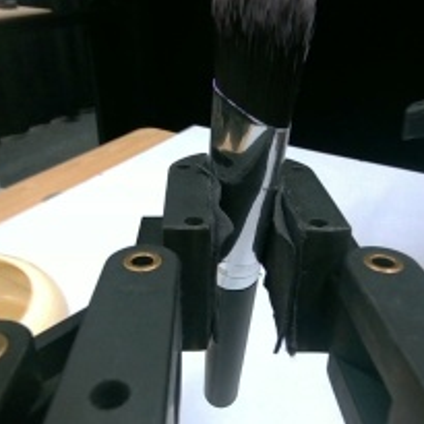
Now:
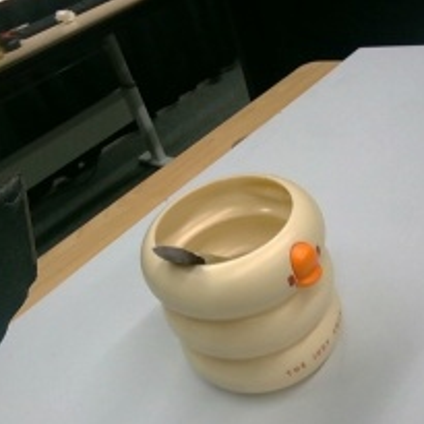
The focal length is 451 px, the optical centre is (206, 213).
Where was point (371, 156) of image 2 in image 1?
hidden
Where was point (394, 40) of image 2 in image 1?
hidden
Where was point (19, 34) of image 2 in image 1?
out of view
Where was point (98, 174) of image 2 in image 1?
out of view
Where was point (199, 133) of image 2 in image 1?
[43, 170]
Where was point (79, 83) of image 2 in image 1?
out of view
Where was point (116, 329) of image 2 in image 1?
out of view
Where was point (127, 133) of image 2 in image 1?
out of view
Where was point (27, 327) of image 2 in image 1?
out of view
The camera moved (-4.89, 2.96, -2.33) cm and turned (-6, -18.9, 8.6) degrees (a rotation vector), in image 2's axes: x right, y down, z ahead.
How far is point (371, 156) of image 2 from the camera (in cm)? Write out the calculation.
Same point in image 1: hidden, so can't triangulate
Depth ≈ 43.1 cm
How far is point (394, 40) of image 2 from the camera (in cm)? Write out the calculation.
Same point in image 1: hidden, so can't triangulate
Depth ≈ 102.2 cm
